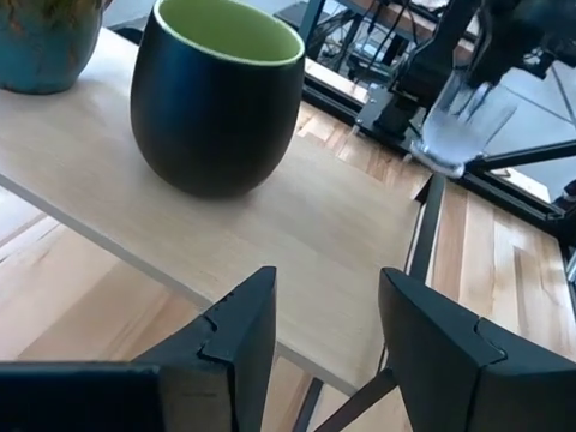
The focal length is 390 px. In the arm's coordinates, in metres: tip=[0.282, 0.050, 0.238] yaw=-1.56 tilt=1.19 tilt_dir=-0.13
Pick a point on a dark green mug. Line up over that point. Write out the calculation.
Dark green mug: pixel (217, 97)
Spot straight below the gripper: (243, 423)
Error right in the image ~ -0.049 m
Error up in the image ~ 0.126 m
Image right, in the arm's axes = (cos(yaw), sin(yaw)) = (cos(-1.56), sin(-1.56)) = (0.011, -1.000)
Image up, in the arm's axes = (-sin(yaw), cos(yaw)) = (1.000, 0.011)
Move = error right * image right + error up * image up = -0.049 * (0.011, -1.000) + 0.126 * (1.000, 0.011) = (0.125, 0.050) m
Goal = tip + move = (0.282, 0.050) + (0.125, 0.050) = (0.407, 0.100) m
Length of the move = sqrt(0.125**2 + 0.050**2) = 0.135 m
Lined up before moving (within 0.02 m)? 0.135 >= 0.02, so no
